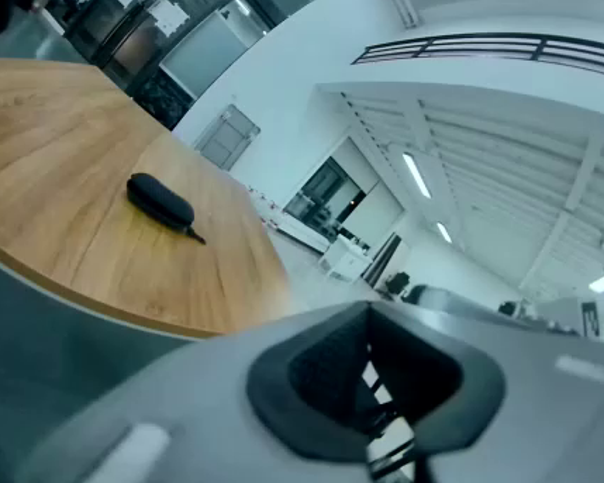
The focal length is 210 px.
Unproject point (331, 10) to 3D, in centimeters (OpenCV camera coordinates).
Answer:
(19.2, -356.4, 214.4)

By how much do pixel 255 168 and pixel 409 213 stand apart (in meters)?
3.897

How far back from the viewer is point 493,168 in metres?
1.580

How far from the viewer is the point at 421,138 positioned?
2170 mm

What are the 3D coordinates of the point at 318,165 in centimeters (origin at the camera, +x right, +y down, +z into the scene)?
(26.8, -136.5, 367.9)

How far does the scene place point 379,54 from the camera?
2.258 metres

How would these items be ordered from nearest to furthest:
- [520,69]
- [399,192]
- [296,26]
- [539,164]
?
[520,69] < [539,164] < [296,26] < [399,192]

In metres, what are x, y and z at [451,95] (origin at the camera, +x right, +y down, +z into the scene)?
(1.126, -1.143, 1.127)

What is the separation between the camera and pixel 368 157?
4.027 metres

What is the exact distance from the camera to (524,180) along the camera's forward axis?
1305 millimetres

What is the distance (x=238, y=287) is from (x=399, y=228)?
17.656ft

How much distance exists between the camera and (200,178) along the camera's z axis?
805 mm

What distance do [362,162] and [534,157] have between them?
352.0cm

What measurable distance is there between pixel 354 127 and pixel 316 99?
88.3cm

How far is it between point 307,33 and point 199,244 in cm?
365.5

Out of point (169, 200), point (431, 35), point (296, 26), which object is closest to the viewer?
point (169, 200)

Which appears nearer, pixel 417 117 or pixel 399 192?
pixel 417 117

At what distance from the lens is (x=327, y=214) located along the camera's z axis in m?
4.819

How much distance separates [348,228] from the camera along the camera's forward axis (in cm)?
502.8

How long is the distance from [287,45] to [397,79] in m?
2.044

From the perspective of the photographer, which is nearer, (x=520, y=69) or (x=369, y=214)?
(x=520, y=69)

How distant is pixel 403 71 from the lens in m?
1.510
